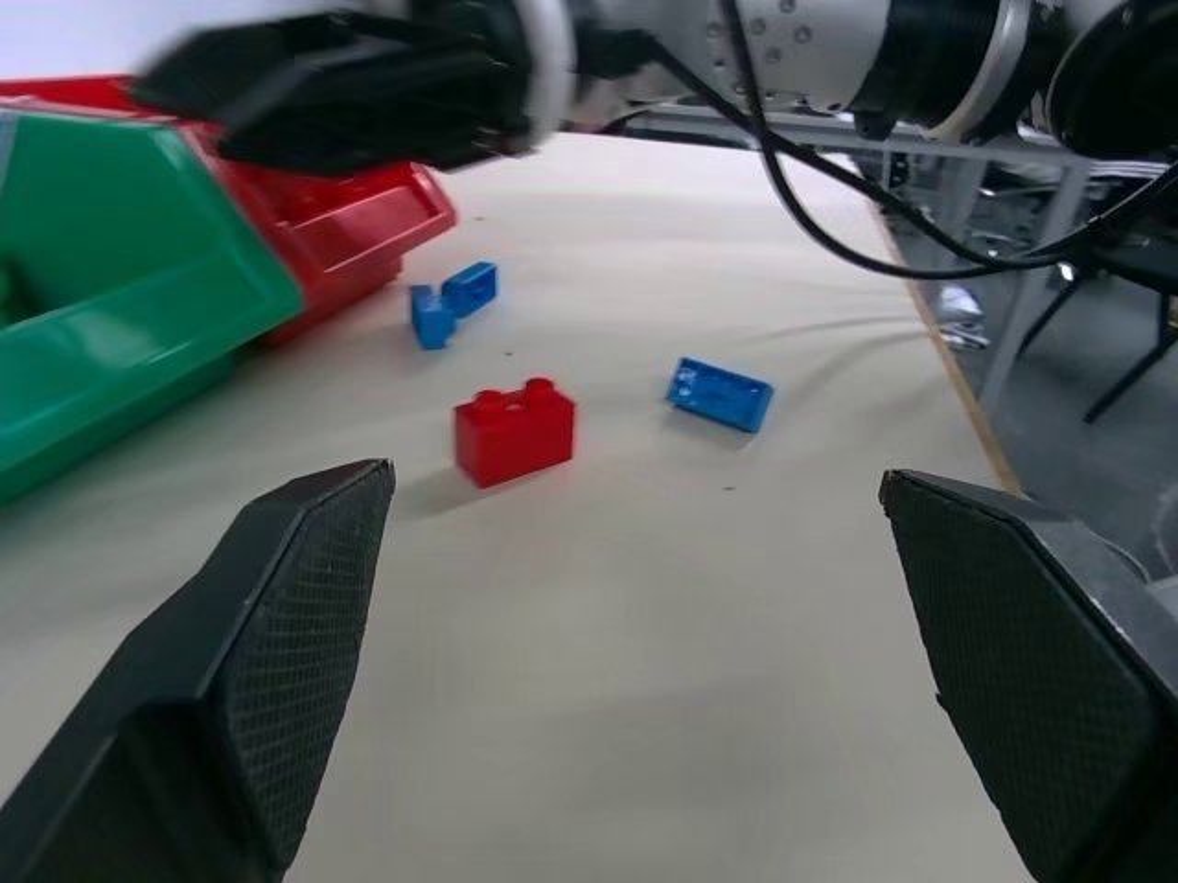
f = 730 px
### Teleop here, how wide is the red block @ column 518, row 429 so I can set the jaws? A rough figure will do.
4cm

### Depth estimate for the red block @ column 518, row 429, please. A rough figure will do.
21cm

